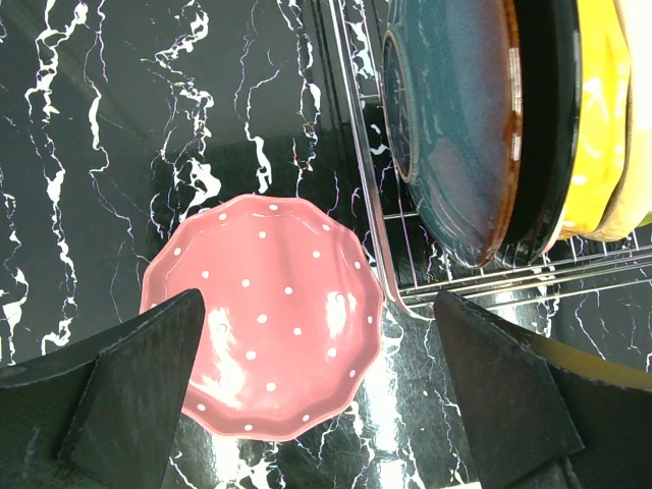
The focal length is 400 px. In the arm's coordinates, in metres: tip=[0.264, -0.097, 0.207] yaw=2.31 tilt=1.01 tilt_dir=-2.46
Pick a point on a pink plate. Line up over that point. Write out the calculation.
Pink plate: at (283, 277)
Spot straight below the gripper: (302, 302)
Error right in the picture ~ -0.017 m
Error up in the picture ~ 0.020 m
Picture right, in the arm's axes = (cos(yaw), sin(yaw)) = (cos(2.31), sin(2.31)) = (-0.674, 0.739)
Picture up, in the arm's axes = (-sin(yaw), cos(yaw)) = (-0.739, -0.674)
Move = error right * picture right + error up * picture up = -0.017 * (-0.674, 0.739) + 0.020 * (-0.739, -0.674) = (-0.003, -0.026) m
New position = tip + move = (0.264, -0.097) + (-0.003, -0.026) = (0.261, -0.123) m
Length of the move = sqrt((-0.003)**2 + (-0.026)**2) = 0.026 m
Already lined up (within 0.02 m)? 0.026 >= 0.02, so no
